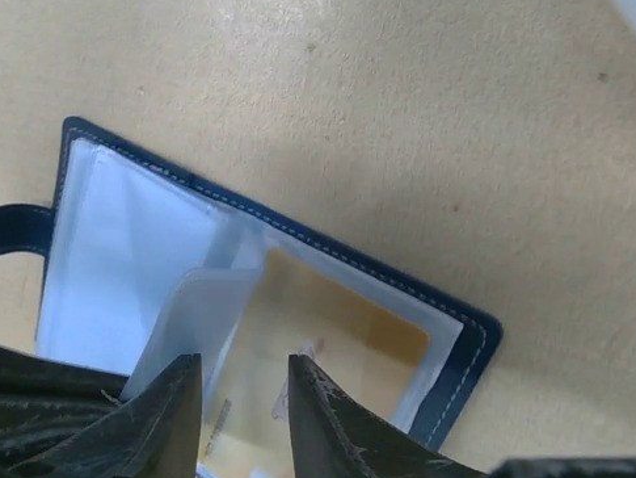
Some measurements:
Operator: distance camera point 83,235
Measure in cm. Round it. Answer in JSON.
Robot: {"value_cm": 20}
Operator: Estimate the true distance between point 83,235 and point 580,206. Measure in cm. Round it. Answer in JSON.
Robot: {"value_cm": 16}
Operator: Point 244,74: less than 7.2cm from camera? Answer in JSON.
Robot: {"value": false}
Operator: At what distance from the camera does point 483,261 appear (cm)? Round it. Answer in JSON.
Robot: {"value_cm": 15}
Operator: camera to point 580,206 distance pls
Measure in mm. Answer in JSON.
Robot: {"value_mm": 139}
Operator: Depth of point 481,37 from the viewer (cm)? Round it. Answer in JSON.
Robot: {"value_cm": 14}
